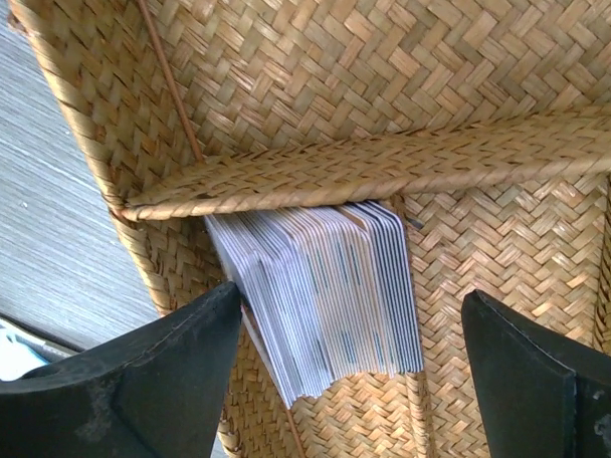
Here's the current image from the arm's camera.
State the lateral offset of the basket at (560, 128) with respect to the gripper tips.
a) right: 6.9 centimetres
b) left: 6.9 centimetres
a) right: 6.9 centimetres
Along the tool's pointing axis, how far past the tip is the basket?
a) 27.7 centimetres
b) 7.4 centimetres
c) 3.8 centimetres
d) 14.3 centimetres
c) 3.8 centimetres
